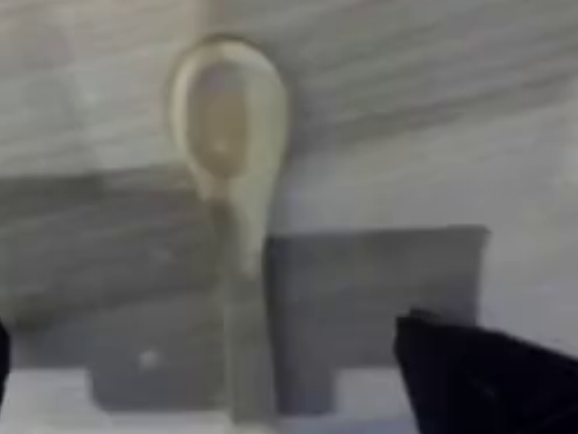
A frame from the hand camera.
The spoon located at x=234, y=197 and the point at x=213, y=82 sit about 2.7 cm from each other.
Taking depth into account, the point at x=278, y=409 and the point at x=166, y=180 are 7.2 cm apart.
Of the pair the spoon located at x=234, y=197 and the point at x=278, y=409, the one farther out is the point at x=278, y=409.
Comparing the point at x=64, y=414 and the point at x=248, y=94, the more distant object is the point at x=64, y=414.
From where the picture was taken, the point at x=346, y=323 is about 21.4 cm away.
The depth of the point at x=110, y=281 is 20.2 cm.
The distance from the camera to the point at x=213, y=82 comes out to 18.2 cm.
The point at x=166, y=180 is at a depth of 19.3 cm.
